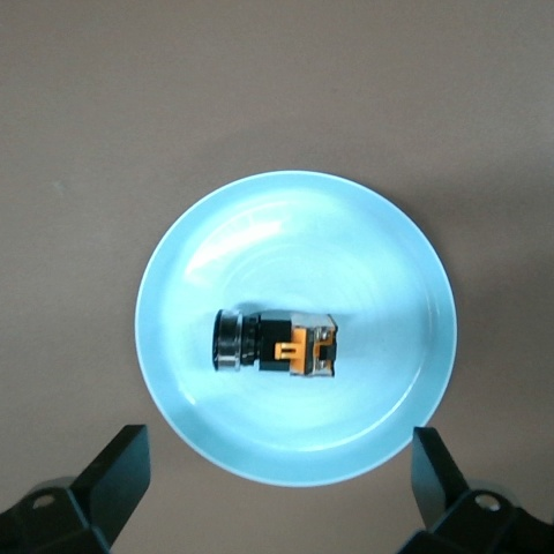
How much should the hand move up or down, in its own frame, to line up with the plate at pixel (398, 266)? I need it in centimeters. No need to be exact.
In the tool frame, the vertical correction needed to align with the plate at pixel (398, 266) is 6 centimeters up.
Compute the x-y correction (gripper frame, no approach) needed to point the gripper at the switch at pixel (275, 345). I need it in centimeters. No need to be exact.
The gripper should go 1 centimeter left and 2 centimeters up.
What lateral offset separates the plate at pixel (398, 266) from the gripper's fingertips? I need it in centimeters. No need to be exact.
6 centimeters right or so.
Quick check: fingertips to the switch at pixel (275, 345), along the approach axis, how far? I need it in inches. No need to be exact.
About 3 inches along the axis.
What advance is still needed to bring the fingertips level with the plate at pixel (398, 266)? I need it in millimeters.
The plate at pixel (398, 266): 99 millimeters.
